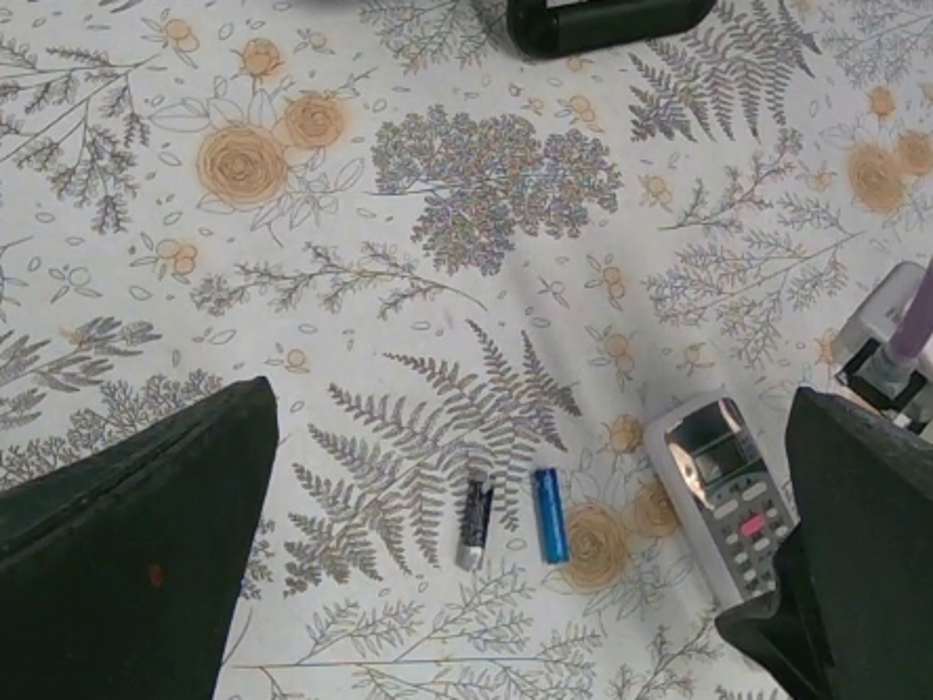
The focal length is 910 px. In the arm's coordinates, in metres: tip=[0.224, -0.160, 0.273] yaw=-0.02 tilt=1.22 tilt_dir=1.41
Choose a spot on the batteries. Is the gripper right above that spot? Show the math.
Batteries: pixel (549, 513)
Going straight down, the gripper lands at: (317, 525)
Gap right in the image ≈ 0.103 m
Gap up in the image ≈ 0.008 m
Image right, in the arm's axes = (cos(yaw), sin(yaw)) = (cos(-0.02), sin(-0.02)) = (1.000, -0.020)
Image up, in the arm's axes = (-sin(yaw), cos(yaw)) = (0.020, 1.000)
Move = gap right × image right + gap up × image up = 0.103 × (1.000, -0.020) + 0.008 × (0.020, 1.000) = (0.103, 0.006) m
New position = tip + move = (0.224, -0.160) + (0.103, 0.006) = (0.327, -0.154) m
Length of the move = √(0.103² + 0.006²) = 0.103 m
Lined up (within 0.02 m)? 0.103 ≥ 0.02, so no
